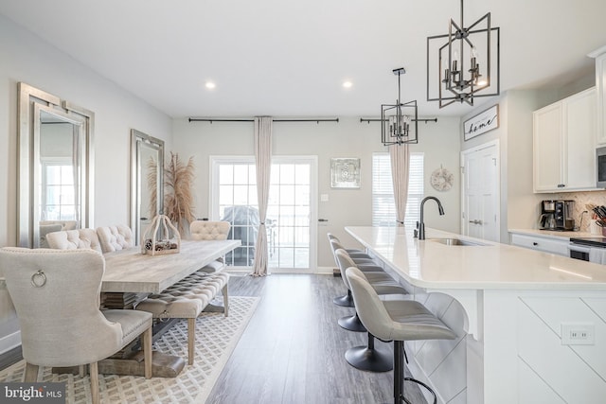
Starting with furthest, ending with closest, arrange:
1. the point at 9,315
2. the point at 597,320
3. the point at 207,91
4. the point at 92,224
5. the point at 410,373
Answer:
the point at 207,91
the point at 92,224
the point at 9,315
the point at 410,373
the point at 597,320

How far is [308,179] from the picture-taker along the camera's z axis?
575 cm

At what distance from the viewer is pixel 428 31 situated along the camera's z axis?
2.86m

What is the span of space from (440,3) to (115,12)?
2.54 metres

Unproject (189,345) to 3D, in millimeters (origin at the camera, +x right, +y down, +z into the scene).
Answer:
(-840, 1068, 2406)

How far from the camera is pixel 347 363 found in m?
2.46

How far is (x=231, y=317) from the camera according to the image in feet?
11.2

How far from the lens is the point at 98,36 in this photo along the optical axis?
2.95 meters

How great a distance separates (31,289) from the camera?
1.64 m

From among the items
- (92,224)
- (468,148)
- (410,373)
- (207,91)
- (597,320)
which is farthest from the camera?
(468,148)

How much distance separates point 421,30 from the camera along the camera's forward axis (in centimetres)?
285

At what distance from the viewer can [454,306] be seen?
1.75 meters

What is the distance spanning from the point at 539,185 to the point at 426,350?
3.24m

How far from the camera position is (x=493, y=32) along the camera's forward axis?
111 inches

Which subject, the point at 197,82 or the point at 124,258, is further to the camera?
the point at 197,82

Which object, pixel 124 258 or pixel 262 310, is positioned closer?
pixel 124 258

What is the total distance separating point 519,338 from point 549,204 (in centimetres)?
367

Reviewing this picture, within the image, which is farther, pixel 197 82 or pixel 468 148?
pixel 468 148

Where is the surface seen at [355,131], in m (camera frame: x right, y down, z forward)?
(0.92, -1.23, 5.67)

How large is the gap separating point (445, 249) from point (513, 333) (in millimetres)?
861

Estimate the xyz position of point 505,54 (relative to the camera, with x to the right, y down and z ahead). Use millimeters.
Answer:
(2051, -1499, 3289)

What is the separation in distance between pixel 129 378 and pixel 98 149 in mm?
2679

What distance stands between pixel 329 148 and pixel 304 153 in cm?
46
